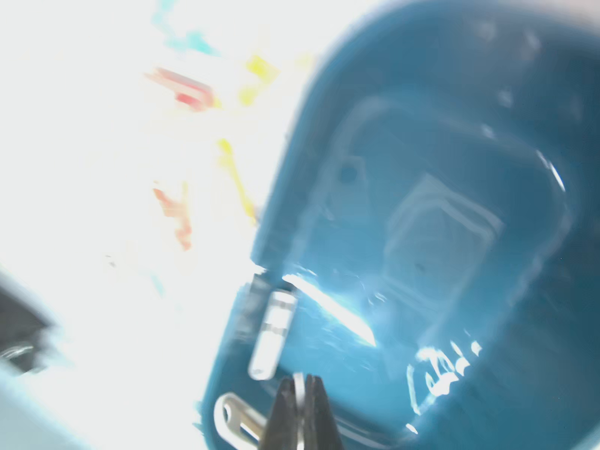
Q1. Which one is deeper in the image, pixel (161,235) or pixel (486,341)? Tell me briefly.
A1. Pixel (161,235), I'd say.

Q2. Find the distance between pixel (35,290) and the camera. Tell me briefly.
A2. Estimated at 243 millimeters.

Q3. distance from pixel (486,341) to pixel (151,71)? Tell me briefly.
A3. Close to 280 millimeters.

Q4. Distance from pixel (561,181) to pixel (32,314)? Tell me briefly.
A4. Close to 425 millimeters.

